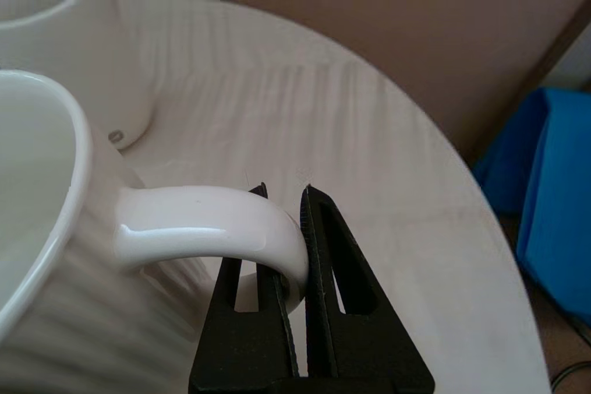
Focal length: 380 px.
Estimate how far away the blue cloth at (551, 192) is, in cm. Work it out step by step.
Physical span ≈ 22.6 cm
Edges: (551, 89), (551, 295)
Span in pixels = 295 - 89 = 206 px
Depth = focal length × physical span / span in pixels = 380 × 22.6 / 206 = 41.7 cm
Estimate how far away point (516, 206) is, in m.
0.446
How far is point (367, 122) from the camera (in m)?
0.261
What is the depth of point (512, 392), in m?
0.162
